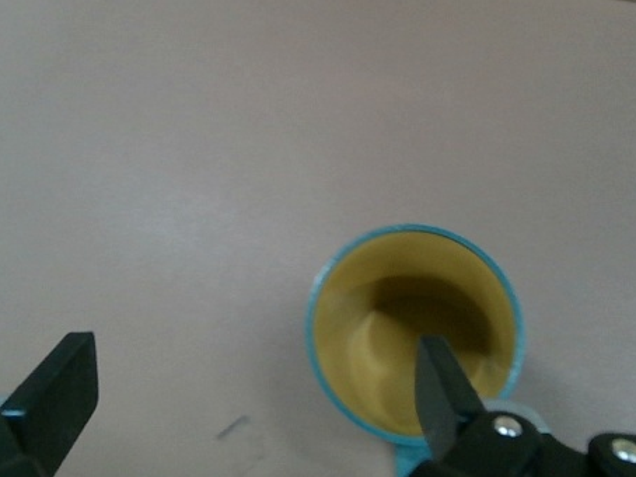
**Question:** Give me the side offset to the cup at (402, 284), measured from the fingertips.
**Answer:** right: 2.7 inches

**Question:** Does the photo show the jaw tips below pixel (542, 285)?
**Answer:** yes

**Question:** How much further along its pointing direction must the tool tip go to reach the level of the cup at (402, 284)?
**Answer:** about 4.7 inches

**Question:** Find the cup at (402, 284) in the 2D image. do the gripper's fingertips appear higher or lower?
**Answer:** lower

